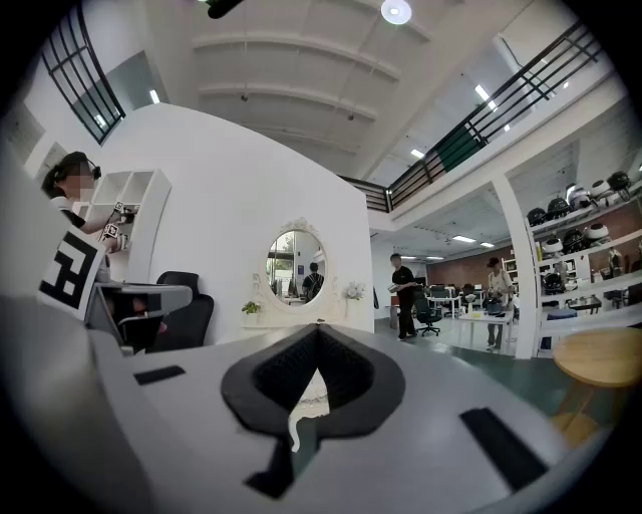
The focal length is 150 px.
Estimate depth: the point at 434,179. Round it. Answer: About 2.5m.
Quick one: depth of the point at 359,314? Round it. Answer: About 1.2m.
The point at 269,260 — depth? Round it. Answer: About 1.1m.
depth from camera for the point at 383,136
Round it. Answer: About 3.6m.
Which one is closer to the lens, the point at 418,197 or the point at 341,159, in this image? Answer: The point at 418,197.
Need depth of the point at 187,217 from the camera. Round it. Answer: About 1.0m.
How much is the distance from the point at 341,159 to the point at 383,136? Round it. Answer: About 1.9m.
